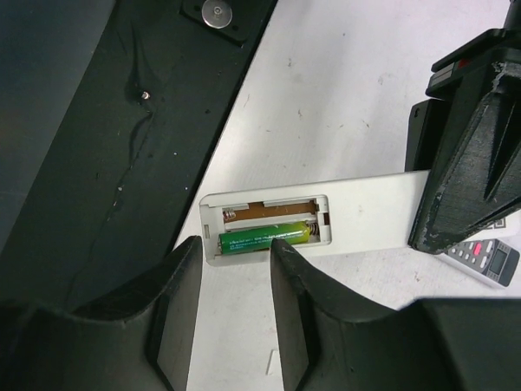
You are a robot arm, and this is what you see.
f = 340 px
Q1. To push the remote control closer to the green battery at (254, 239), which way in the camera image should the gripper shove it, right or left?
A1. left

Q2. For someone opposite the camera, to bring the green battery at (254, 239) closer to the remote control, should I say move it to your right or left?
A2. left

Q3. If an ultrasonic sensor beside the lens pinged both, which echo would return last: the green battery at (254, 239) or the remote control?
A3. the remote control

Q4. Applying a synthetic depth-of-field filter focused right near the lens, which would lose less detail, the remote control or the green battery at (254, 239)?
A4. the green battery

